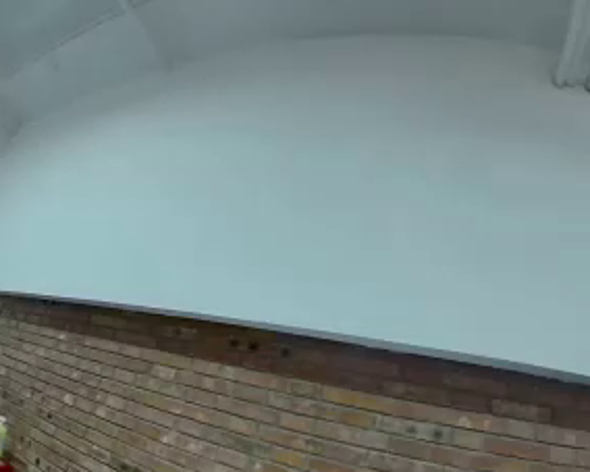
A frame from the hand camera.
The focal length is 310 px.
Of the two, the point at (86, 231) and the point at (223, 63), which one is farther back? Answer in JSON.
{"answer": "point at (223, 63)"}
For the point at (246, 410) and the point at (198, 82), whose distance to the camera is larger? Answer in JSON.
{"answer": "point at (198, 82)"}
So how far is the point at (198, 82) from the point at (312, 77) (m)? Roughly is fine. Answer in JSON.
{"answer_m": 0.6}
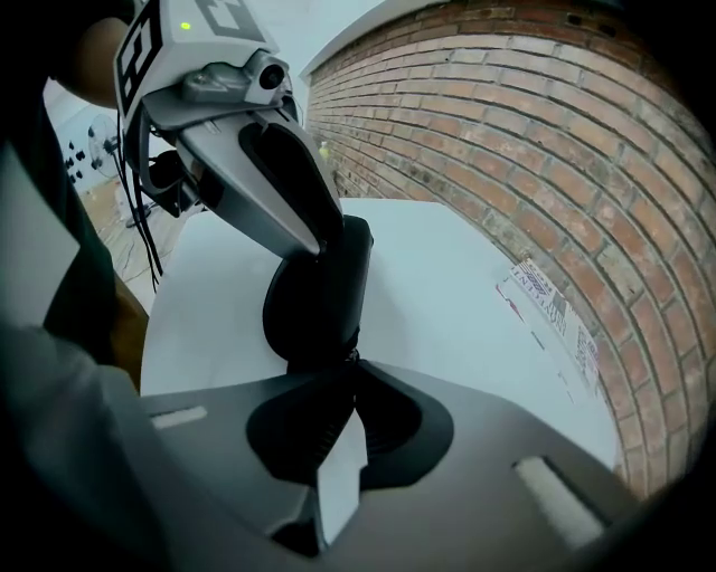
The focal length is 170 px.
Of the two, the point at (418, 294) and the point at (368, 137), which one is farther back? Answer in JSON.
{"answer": "point at (368, 137)"}
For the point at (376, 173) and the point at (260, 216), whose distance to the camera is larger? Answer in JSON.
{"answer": "point at (376, 173)"}
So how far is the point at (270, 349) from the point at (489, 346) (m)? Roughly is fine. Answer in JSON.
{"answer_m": 0.2}
